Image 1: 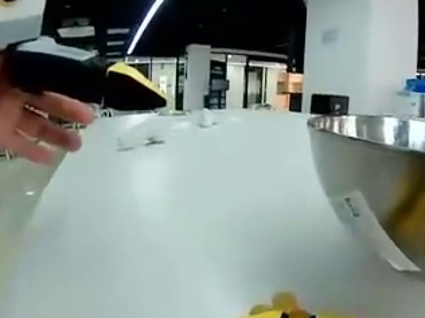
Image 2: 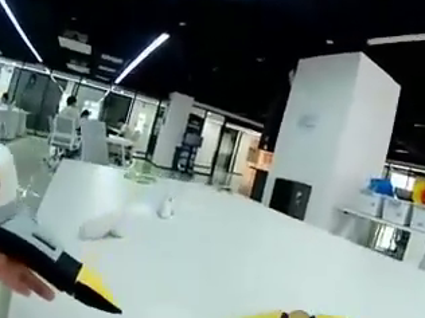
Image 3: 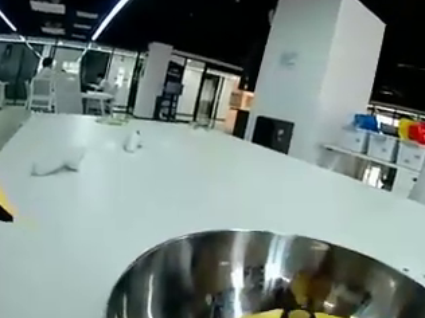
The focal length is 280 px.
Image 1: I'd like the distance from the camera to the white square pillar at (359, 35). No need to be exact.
About 252cm from the camera.
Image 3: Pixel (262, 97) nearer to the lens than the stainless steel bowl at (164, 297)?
no
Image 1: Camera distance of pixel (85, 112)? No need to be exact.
20cm from the camera.
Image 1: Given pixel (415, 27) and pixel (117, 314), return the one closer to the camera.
Going with pixel (117, 314).
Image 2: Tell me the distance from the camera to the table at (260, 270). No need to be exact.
Looks like 63cm.
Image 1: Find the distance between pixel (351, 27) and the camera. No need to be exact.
260cm, roughly.
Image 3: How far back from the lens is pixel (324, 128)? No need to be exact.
Approximately 284cm.
